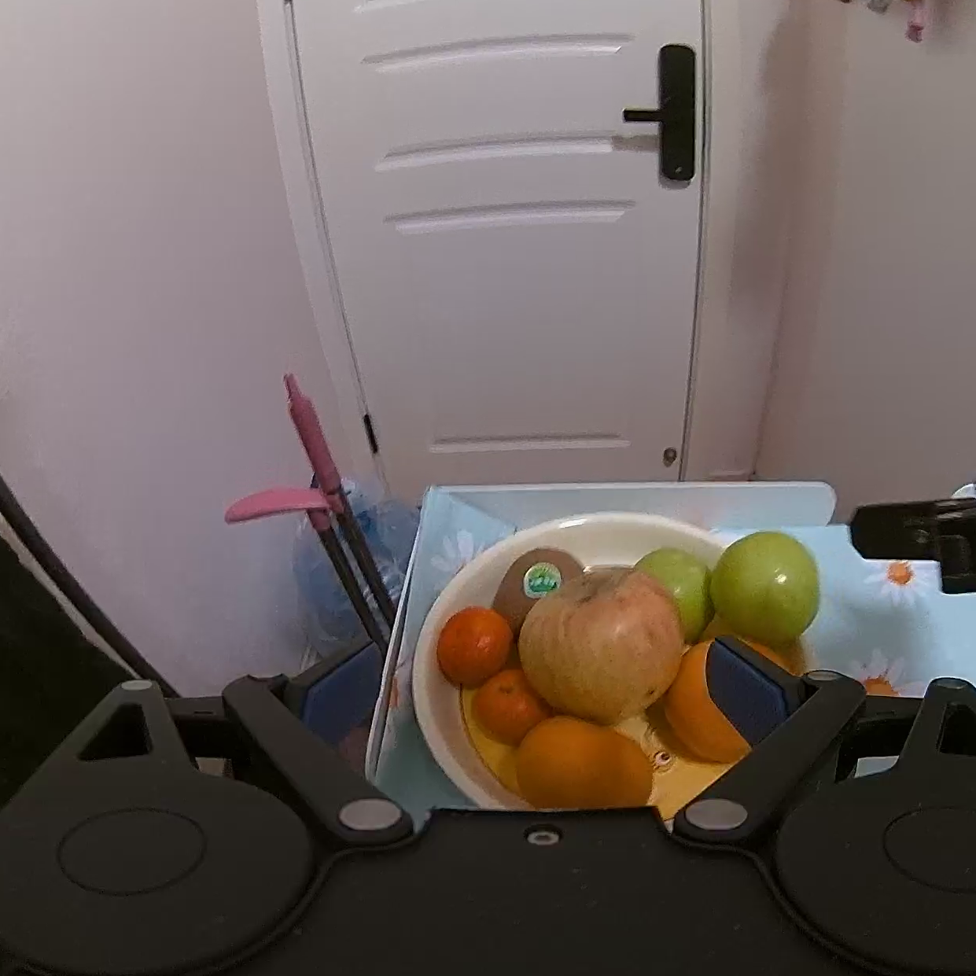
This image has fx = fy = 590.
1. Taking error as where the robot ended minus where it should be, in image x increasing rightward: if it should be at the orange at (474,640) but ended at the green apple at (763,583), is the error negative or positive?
positive
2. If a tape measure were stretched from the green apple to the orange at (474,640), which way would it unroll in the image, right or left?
left
